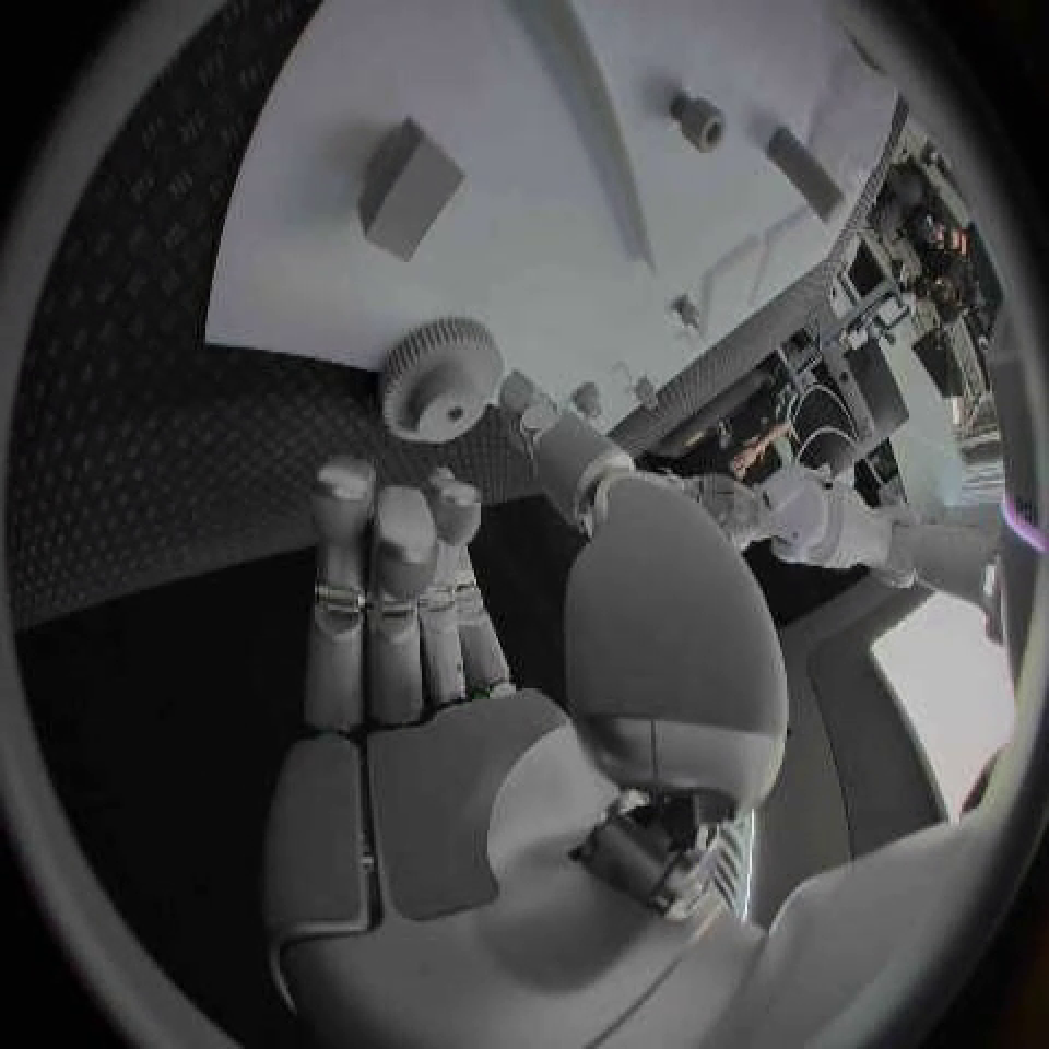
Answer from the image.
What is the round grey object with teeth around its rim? A gear.
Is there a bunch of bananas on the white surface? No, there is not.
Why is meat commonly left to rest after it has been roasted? Resting allows the juices to redistribute, so that less liquid is lost when the meat is carved.
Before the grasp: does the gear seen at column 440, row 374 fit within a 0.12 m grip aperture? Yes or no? yes
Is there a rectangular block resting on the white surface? Yes, a grey rectangular block is resting on the white surface.
